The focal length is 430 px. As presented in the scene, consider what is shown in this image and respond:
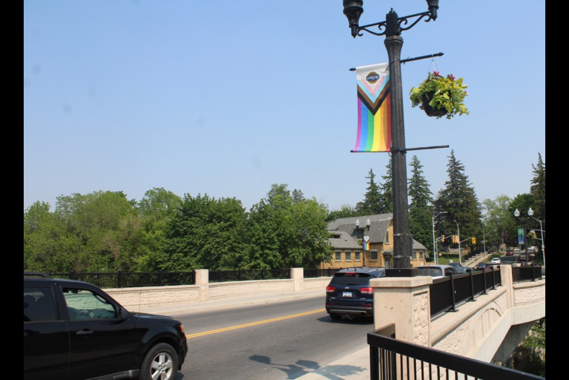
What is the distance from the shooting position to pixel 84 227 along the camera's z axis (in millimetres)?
77812

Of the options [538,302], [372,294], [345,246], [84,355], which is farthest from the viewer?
[345,246]

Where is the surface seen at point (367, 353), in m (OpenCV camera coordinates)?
(1.71, 3.38, 8.91)

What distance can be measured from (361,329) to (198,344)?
4952mm

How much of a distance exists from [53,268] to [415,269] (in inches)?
2992

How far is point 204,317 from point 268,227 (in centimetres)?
2933

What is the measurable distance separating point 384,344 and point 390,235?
222 ft

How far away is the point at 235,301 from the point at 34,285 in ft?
54.6

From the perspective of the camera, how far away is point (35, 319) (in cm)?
546

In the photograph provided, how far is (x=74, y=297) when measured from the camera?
605 cm

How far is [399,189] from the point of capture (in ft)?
21.7

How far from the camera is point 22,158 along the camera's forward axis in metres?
2.85

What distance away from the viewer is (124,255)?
70.1 meters

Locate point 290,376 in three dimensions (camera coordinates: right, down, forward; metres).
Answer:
(0.10, 3.32, 7.66)

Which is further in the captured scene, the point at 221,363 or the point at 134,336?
the point at 221,363

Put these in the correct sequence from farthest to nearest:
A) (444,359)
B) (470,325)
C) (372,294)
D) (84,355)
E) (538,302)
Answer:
1. (538,302)
2. (372,294)
3. (470,325)
4. (84,355)
5. (444,359)

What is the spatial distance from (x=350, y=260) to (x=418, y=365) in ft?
190

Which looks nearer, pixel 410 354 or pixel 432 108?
pixel 410 354

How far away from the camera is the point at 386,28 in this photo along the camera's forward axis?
23.6ft

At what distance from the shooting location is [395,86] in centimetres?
693

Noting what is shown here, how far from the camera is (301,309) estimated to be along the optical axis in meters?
19.0

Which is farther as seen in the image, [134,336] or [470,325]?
[470,325]

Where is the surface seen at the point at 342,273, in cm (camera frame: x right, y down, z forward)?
(198, 285, 1476)
